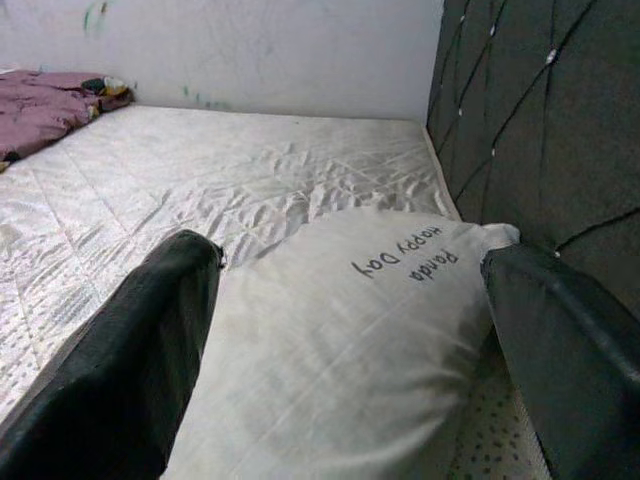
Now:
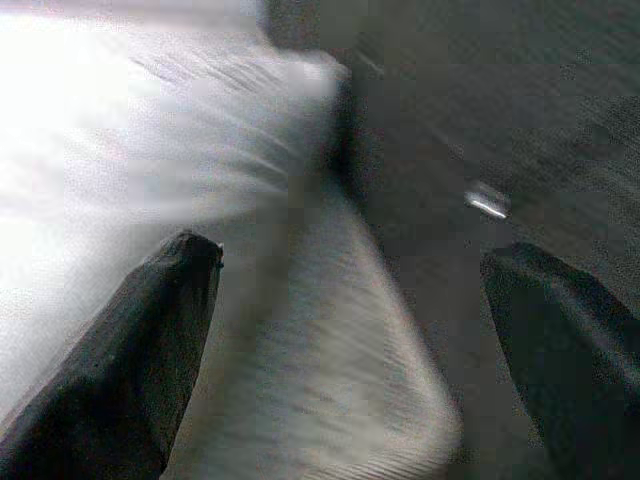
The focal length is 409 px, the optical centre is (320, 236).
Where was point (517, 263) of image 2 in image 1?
on the gripper
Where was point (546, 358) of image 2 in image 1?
on the gripper
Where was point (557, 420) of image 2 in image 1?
on the gripper
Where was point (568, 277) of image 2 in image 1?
on the gripper
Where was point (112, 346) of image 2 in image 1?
on the gripper
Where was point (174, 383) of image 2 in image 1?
on the gripper
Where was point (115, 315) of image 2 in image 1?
on the gripper
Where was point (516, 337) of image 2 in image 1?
on the gripper
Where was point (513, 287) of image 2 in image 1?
on the gripper
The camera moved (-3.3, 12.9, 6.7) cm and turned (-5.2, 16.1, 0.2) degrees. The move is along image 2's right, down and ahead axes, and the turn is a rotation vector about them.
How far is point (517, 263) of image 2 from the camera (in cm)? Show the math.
Same point in image 1: it moves with the camera, so can't triangulate
Depth ≈ 8.6 cm
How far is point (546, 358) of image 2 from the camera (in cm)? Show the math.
Same point in image 1: it moves with the camera, so can't triangulate
Depth ≈ 7.6 cm
